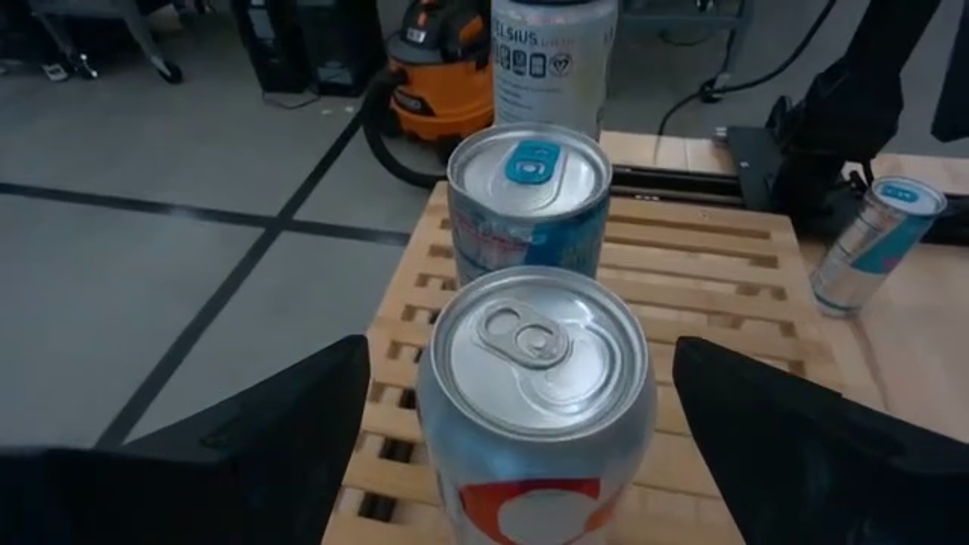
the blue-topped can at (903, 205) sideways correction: 0.33 m right
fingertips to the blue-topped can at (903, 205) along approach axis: 0.29 m
